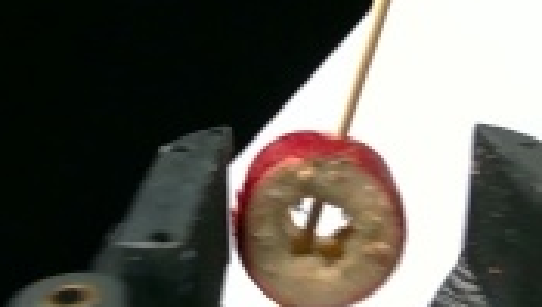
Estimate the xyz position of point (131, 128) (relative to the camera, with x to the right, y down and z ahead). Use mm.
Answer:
(-271, -49, 1326)

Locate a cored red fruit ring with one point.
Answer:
(323,221)

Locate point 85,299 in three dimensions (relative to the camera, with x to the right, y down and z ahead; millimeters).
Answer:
(-19, 15, 69)

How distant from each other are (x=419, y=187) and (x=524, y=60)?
8.8 centimetres

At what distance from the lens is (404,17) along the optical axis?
1.682ft

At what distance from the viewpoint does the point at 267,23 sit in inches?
57.51

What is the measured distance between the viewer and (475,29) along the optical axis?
0.403m

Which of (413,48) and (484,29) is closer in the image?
(484,29)

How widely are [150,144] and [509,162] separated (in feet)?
4.219

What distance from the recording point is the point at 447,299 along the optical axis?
0.676ft

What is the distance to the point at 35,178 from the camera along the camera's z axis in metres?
1.243

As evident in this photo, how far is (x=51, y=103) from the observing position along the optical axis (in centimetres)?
125.3

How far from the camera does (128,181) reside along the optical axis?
1.325 metres

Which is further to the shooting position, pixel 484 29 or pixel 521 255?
pixel 484 29

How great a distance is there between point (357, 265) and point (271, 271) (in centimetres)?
1.5

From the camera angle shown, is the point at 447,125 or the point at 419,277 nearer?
the point at 419,277

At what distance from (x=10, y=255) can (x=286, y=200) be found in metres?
1.223

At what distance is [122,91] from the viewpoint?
1315mm
